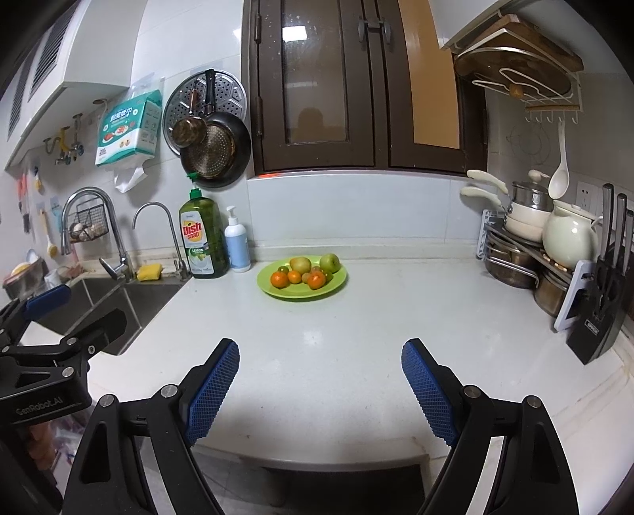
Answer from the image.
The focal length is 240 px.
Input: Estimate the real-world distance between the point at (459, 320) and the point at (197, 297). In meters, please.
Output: 0.601
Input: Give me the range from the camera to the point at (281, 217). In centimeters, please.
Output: 68.5
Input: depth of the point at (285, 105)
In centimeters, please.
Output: 60.6
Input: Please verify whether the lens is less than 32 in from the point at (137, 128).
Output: Yes
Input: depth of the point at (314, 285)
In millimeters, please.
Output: 544
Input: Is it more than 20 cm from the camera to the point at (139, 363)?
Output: Yes
